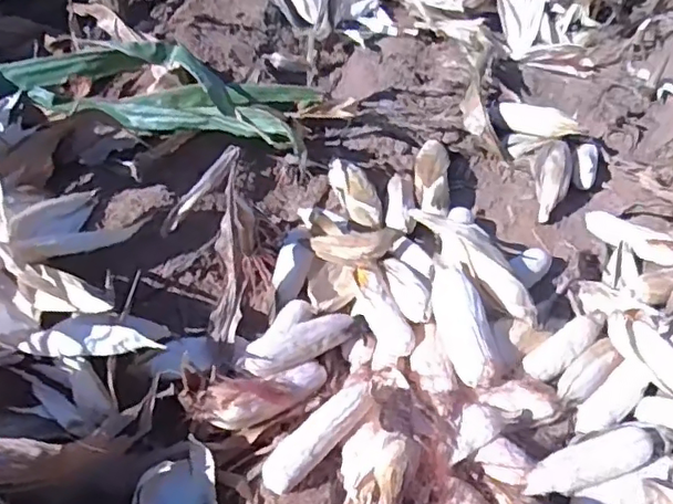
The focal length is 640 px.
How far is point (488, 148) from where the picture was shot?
1388 millimetres

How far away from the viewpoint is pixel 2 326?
31.09 inches

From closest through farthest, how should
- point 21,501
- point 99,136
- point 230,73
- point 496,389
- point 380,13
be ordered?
point 21,501, point 496,389, point 99,136, point 230,73, point 380,13

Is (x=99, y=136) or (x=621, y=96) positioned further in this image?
(x=621, y=96)

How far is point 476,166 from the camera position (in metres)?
1.372

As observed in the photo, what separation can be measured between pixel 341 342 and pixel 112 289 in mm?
336

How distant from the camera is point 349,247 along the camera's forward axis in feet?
3.524

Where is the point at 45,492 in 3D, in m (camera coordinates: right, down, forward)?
(-0.345, 0.287, 0.774)

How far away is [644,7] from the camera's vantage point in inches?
72.12

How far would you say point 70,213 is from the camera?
3.579 ft

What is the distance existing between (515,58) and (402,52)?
0.311 metres

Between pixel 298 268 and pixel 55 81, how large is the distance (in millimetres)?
625

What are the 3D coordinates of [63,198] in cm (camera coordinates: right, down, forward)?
(-46.2, -9.1, 110.1)

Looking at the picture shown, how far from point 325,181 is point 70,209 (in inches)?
19.24

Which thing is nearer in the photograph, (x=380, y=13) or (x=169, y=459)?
(x=169, y=459)

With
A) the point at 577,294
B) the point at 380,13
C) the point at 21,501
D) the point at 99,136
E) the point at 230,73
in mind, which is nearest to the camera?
the point at 21,501

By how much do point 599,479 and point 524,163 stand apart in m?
0.748

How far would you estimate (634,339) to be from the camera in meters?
0.970

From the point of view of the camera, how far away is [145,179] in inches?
44.50

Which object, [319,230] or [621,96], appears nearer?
[319,230]

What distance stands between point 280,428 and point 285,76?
0.965 meters

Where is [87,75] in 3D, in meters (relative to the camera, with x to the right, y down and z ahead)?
(-0.488, -0.348, 1.276)

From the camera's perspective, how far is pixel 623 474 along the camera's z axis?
32.12 inches
